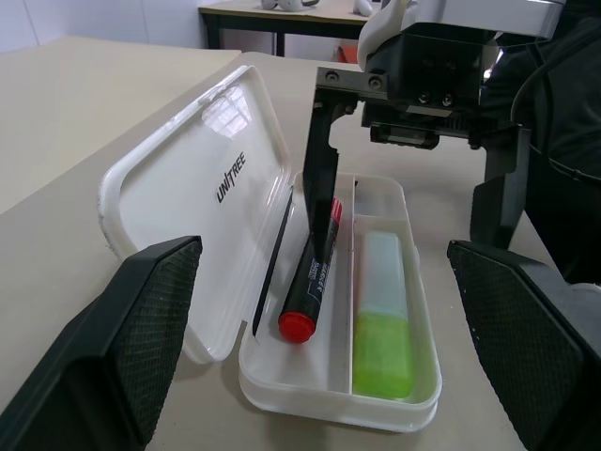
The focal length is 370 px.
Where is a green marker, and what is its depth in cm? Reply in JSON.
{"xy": [382, 359], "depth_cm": 16.6}
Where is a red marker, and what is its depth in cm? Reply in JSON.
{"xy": [299, 315], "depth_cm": 17.4}
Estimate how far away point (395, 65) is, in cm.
15.9
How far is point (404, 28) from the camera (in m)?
0.152
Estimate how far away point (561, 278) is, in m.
0.069
